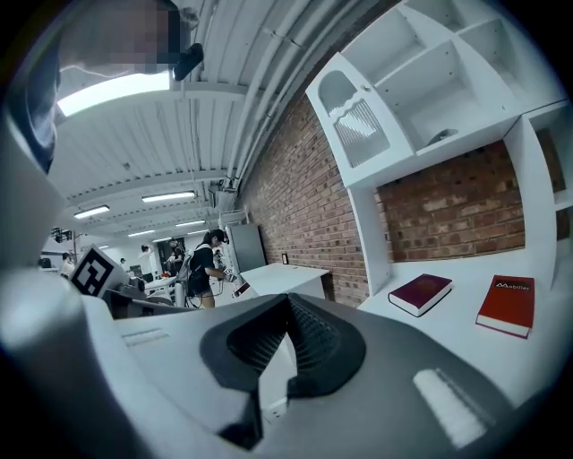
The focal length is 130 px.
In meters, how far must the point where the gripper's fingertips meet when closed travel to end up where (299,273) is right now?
1.187

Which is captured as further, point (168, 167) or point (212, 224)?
point (212, 224)

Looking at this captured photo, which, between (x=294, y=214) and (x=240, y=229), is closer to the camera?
(x=294, y=214)

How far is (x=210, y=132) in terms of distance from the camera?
159.2 centimetres

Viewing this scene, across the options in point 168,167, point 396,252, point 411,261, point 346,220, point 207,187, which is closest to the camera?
point 411,261

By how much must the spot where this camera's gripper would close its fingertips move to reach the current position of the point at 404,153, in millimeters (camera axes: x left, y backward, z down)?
(-368, -215, -280)

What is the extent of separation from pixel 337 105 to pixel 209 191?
3.273 m

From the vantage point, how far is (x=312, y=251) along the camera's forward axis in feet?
4.215

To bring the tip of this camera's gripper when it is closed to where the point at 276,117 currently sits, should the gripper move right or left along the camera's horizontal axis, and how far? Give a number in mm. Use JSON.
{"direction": "left", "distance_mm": 155}

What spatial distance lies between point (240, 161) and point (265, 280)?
1.789m

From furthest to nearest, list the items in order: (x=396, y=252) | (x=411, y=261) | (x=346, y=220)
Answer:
(x=346, y=220)
(x=396, y=252)
(x=411, y=261)

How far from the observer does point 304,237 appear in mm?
1360

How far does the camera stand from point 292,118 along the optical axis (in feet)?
3.885

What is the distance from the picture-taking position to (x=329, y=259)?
3.666 feet

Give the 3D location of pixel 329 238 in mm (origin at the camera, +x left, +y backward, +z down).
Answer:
(-325, -1087, 108)

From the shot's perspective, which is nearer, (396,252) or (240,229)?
(396,252)

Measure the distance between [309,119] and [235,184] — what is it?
2.068 m

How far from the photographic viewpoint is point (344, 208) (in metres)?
0.918

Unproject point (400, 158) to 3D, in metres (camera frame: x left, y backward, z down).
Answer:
(-0.355, -0.335, -0.216)

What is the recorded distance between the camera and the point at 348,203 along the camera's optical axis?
0.881m

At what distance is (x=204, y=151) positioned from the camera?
191.9 cm

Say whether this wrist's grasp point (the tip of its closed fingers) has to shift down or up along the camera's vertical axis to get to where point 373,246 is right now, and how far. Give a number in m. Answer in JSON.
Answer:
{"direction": "down", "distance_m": 0.044}

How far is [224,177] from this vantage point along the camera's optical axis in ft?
8.532

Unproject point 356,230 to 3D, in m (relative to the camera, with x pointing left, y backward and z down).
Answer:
(-0.455, -0.864, 0.034)

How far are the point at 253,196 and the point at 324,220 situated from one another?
170.3cm

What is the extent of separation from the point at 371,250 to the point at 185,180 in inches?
121.48

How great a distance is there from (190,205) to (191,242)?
4.309ft
